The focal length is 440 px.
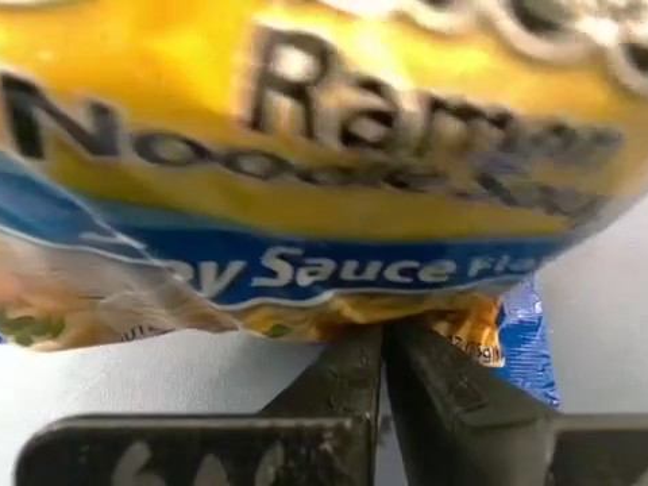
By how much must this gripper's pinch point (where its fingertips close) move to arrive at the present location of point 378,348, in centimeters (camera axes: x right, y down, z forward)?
(-0.4, 0.0, -2.8)

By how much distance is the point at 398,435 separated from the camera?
0.088m

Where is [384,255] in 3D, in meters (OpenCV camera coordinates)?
(0.009, 0.002, 0.068)

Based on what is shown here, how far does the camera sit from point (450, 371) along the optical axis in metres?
0.069

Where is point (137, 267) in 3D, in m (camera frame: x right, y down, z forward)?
(-0.029, 0.004, 0.070)

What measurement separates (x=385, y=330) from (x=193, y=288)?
4.0cm

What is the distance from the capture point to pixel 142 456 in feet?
0.119

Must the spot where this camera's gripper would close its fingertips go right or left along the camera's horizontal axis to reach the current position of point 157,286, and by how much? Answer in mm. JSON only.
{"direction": "left", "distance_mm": 43}

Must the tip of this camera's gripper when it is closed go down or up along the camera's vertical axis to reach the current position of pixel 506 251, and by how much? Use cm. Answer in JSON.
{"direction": "up", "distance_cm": 1.9}

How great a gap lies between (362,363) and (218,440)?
0.133ft

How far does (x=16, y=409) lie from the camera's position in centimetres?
11.7

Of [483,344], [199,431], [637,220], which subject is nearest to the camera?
[199,431]

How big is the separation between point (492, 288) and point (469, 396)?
27mm

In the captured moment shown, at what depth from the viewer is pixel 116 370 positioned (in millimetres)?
119

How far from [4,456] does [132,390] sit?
0.110ft

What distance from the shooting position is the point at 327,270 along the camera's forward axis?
71mm

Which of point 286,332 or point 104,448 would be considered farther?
point 286,332

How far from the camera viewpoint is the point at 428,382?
0.067m

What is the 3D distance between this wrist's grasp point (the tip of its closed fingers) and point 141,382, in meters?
0.065

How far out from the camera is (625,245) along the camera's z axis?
11.6 cm

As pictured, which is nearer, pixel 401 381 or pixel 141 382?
pixel 401 381

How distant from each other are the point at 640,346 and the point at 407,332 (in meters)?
0.061

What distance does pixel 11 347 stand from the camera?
0.129 metres

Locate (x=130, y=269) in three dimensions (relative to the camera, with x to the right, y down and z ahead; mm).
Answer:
(-31, 4, 70)

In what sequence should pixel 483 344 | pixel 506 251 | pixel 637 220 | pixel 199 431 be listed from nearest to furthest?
pixel 199 431, pixel 506 251, pixel 483 344, pixel 637 220

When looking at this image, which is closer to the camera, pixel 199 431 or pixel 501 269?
pixel 199 431

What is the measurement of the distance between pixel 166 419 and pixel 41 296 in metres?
0.055
